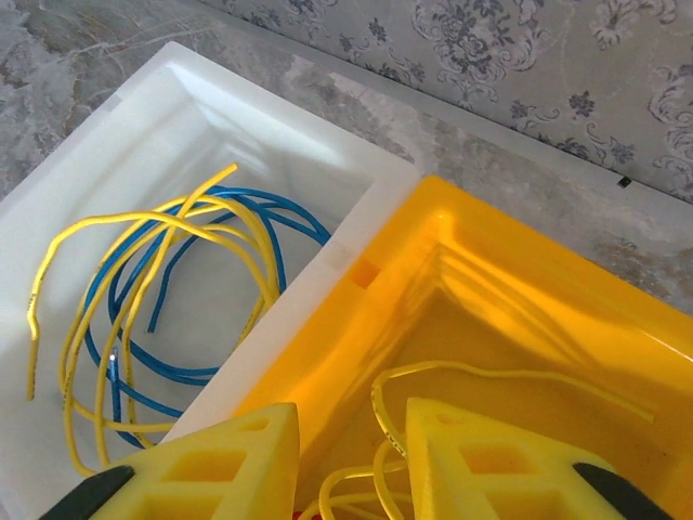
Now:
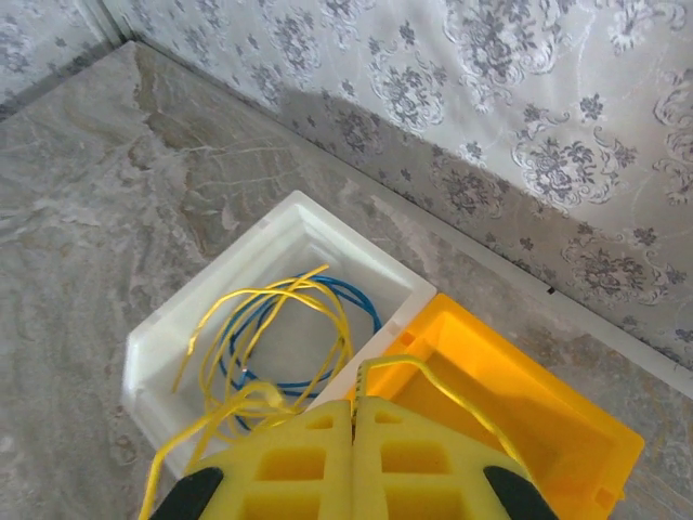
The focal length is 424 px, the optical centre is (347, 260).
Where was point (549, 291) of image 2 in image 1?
[622, 184]
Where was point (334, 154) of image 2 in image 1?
[279, 32]
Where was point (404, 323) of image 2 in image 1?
[359, 244]
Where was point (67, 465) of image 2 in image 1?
out of view
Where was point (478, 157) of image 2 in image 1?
out of view
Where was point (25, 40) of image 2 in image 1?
out of view
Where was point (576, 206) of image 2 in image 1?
out of view
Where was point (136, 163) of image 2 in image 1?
[10, 79]
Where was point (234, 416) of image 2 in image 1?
[115, 432]
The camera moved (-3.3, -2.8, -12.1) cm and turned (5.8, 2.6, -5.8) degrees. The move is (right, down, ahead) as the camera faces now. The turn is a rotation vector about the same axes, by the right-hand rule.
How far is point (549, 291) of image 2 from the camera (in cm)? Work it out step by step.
In image 1: (622, 184)
Lens distortion: small
With the camera's turn undone = (622, 184) rotated by (-5.8, -2.6, 5.8) degrees = (597, 255)
Parallax in x = 597 - 549 = 48 px
Pixels from centre = 597 - 347 = 250 px
Depth = (focal length * move right - pixels from centre * move ahead) / parallax = (424 * (-3.3) - 250 * (-12.1)) / 48 = (-1399.2 - (-3025)) / 48 = 1625.8 / 48 = 33.9 cm
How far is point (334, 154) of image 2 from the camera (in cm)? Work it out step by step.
In image 1: (279, 32)
Lens distortion: small
With the camera's turn undone = (279, 32) rotated by (-5.8, -2.6, 5.8) degrees = (283, 77)
Parallax in y = 77 - 154 = -77 px
Pixels from centre = 77 - 260 = -183 px
Depth = (focal length * move down - pixels from centre * move ahead) / parallax = (424 * (-2.8) - (-183) * (-12.1)) / (-77) = (-1187.2 - 2214.3) / (-77) = -3401.5 / (-77) = 44.2 cm
